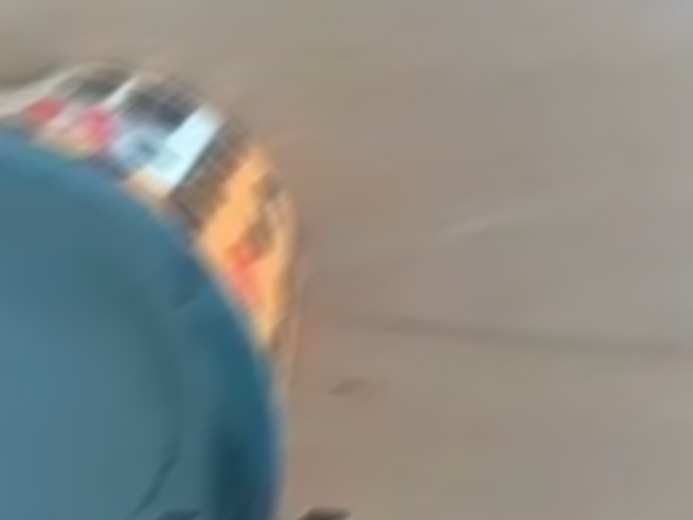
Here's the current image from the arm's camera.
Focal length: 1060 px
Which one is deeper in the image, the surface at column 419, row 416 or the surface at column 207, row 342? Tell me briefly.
Farther: the surface at column 419, row 416
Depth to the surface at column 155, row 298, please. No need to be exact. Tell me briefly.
Maybe 0.11 m.
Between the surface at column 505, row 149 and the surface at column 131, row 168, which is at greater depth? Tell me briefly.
The surface at column 505, row 149, I'd say.
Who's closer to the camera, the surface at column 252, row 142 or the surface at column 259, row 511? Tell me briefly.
The surface at column 259, row 511, it seems.
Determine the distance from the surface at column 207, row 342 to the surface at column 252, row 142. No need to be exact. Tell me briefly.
Just about 0.05 m.
